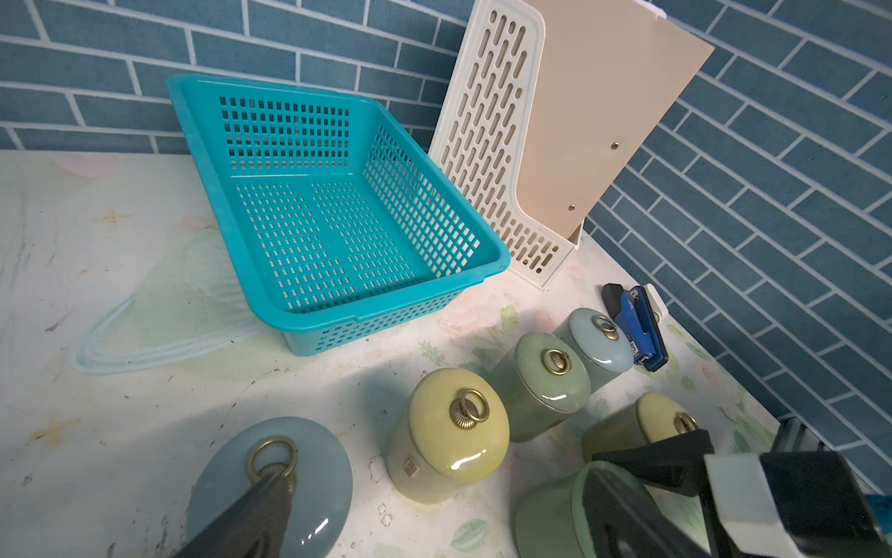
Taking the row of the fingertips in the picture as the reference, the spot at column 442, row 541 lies below it.
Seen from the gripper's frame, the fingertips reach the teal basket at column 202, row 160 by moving 209mm to the left, 65mm up and 238mm forward.
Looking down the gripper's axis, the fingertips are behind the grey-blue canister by 54mm.
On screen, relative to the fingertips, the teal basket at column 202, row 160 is higher.
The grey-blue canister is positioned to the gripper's left.
